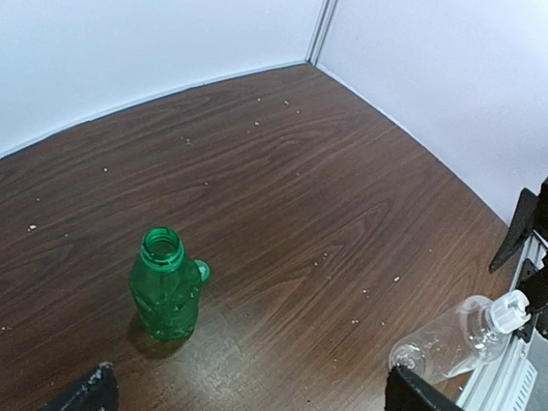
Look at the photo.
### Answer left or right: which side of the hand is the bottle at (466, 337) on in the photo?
right

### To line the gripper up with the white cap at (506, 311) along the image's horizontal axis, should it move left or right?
right

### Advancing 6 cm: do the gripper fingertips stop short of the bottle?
yes

